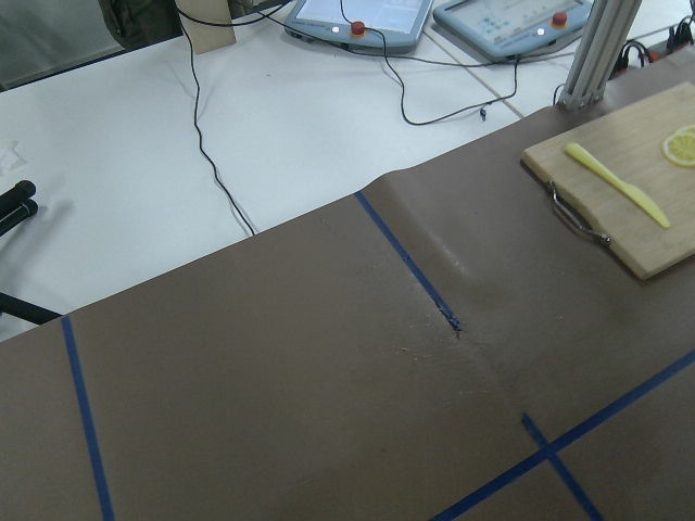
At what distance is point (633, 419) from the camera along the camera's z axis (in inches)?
20.34

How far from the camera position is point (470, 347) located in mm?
568

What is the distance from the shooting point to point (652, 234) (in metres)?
0.628

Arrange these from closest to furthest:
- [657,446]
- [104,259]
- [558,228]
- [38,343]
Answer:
[657,446], [38,343], [558,228], [104,259]

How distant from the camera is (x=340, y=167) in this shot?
88.2 centimetres

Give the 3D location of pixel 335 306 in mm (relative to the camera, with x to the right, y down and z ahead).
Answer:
(-16, 52, 603)

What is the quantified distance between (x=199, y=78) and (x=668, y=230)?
34.80 inches

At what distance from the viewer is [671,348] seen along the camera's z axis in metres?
0.560

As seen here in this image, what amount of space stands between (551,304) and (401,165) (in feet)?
1.275

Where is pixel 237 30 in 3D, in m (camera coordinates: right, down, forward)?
(-0.248, -0.522, 1.131)

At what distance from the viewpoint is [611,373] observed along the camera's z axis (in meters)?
0.545

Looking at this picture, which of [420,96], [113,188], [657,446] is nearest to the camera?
[657,446]

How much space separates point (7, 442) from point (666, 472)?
663 millimetres

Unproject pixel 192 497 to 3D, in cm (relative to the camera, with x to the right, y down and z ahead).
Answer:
(-15.0, 22.6, 48.6)

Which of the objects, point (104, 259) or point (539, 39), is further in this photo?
point (539, 39)

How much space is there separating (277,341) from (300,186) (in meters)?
0.358

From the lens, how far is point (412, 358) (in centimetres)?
56.2

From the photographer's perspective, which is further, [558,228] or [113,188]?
[113,188]

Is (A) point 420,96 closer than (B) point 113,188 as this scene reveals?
No

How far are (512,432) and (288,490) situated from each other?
23.0 cm

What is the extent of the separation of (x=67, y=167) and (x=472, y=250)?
72.6 centimetres

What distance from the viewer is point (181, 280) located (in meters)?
0.630

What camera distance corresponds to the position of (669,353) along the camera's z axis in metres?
0.557
